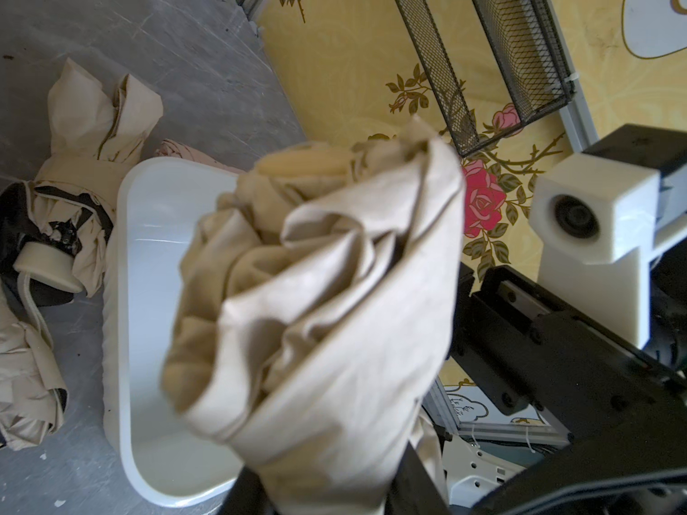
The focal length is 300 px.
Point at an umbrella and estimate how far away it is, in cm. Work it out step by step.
Position in the image: (49, 220)
Edge pixels: (23, 303), (101, 85)
Span in the image = sqrt((101 - 23)^2 + (303 - 85)^2) = 232 px
Physical span: about 18.7 cm
Distance = focal length * physical span / span in the image = 300 * 18.7 / 232 = 24.2 cm
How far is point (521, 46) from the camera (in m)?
0.414
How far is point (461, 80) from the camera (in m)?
0.496
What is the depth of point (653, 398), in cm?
11.5
